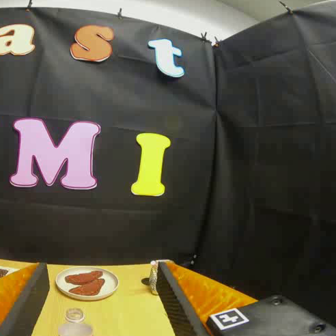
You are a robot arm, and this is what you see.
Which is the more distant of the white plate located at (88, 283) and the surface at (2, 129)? The surface at (2, 129)
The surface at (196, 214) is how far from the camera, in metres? 1.053 metres
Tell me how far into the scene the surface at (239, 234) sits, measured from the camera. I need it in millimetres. 941 millimetres
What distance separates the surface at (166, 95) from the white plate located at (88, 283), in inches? 36.5 inches
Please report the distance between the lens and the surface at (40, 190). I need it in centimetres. 73.3 centimetres
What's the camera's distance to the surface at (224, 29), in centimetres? 126.8 centimetres
